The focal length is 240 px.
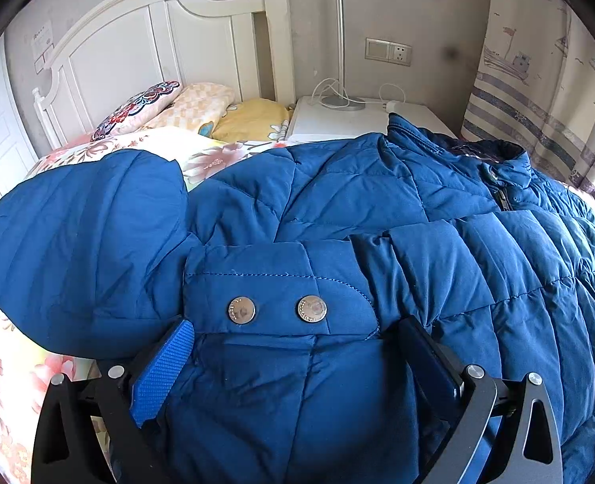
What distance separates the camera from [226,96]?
2.391 feet

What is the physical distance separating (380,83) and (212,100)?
0.597 m

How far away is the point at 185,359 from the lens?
0.297 ft

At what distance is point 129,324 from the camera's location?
92mm

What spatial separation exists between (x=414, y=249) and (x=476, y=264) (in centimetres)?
4.0

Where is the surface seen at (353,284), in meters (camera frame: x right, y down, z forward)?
(0.025, 0.019, 0.105)

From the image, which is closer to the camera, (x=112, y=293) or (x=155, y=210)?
(x=112, y=293)

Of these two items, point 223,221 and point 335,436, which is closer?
point 335,436

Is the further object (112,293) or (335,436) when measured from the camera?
(112,293)

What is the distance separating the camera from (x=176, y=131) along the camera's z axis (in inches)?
10.39

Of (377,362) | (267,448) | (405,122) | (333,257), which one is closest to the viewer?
(267,448)

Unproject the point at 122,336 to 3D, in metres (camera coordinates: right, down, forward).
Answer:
(-0.083, 0.044, 0.088)

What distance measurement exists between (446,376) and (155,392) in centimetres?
9.9

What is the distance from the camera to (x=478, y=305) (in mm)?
96

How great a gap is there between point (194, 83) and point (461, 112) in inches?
41.40

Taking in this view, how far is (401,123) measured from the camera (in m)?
0.216

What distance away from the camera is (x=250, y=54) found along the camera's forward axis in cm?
66.3

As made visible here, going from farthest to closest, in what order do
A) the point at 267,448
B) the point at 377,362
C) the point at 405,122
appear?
the point at 405,122, the point at 377,362, the point at 267,448

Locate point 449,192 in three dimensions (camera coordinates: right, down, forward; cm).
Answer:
(11.9, -4.0, 16.3)

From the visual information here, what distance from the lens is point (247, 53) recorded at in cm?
66.0

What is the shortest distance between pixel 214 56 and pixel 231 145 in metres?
0.730

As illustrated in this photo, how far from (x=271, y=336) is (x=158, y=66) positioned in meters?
1.075

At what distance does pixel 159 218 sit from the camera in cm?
12.9
